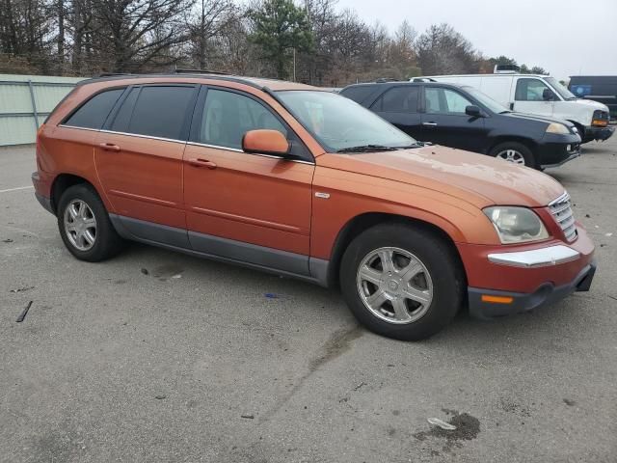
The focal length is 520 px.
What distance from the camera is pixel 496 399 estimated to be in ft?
9.29

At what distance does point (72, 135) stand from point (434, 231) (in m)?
3.48

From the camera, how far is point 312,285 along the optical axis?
4461 mm

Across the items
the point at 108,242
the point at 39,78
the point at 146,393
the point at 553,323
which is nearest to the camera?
the point at 146,393

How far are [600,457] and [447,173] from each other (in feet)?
5.98

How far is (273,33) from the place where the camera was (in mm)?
36375

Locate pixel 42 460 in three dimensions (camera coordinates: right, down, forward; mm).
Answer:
(-1193, 1028, 2354)

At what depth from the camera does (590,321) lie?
3748mm

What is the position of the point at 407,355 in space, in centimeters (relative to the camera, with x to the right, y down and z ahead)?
(62, 78, 329)

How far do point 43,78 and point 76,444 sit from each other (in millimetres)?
17659

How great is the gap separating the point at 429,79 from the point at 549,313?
9397 mm

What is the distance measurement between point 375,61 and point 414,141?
53.6 m

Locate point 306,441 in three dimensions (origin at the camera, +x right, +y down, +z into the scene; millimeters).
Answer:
(-12, 1001, 2502)

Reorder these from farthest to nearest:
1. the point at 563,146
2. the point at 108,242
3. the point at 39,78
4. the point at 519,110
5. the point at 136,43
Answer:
the point at 136,43 > the point at 39,78 > the point at 519,110 > the point at 563,146 > the point at 108,242

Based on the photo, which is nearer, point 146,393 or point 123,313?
point 146,393

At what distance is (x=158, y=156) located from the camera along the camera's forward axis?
14.0ft

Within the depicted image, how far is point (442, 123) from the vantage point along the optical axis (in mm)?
9141

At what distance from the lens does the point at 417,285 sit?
11.1 ft

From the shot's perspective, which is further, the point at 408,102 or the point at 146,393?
the point at 408,102

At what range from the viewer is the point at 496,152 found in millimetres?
8938

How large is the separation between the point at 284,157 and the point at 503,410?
211 centimetres

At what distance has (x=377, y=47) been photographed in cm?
5753

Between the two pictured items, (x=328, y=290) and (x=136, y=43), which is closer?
(x=328, y=290)
